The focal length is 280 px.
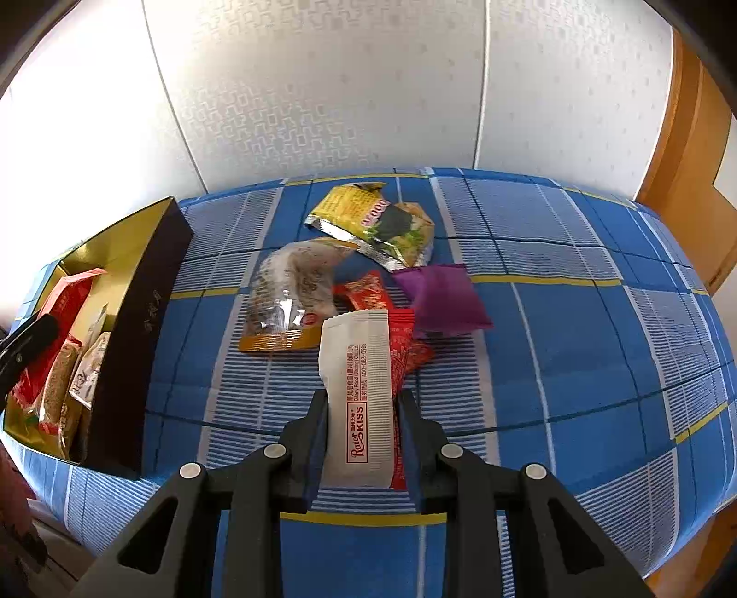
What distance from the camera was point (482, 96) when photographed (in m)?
0.244

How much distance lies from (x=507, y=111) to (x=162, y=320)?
45.5 cm

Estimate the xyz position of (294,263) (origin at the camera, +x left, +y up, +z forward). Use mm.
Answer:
(44, 36, 174)

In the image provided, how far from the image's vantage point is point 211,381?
0.173 m

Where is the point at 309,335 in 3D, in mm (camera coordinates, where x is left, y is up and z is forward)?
(33, -9, 167)

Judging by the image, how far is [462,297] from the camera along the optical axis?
16.2 centimetres

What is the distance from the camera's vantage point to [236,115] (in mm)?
262

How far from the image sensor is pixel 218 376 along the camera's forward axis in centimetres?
17.4

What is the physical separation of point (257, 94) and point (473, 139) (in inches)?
11.07

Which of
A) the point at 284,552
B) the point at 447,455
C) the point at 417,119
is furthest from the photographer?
the point at 417,119

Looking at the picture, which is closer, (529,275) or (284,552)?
(284,552)

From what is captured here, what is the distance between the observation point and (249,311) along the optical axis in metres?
0.184

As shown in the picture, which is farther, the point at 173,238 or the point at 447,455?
the point at 173,238

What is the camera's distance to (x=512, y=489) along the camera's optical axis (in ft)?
0.206

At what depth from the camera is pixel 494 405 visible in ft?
0.486

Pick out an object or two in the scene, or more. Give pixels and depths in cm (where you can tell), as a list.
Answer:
- white wrapper (357, 390): 11.3 cm
- clear-and-brown bag (289, 294)
- yellow bag (373, 221): 21.0 cm
- purple pouch (440, 298): 15.9 cm
- thin red wrapper (400, 368): 12.0 cm
- blue checked tablecloth (576, 349): 15.9 cm

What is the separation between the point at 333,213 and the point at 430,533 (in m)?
0.238

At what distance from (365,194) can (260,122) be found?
0.681ft
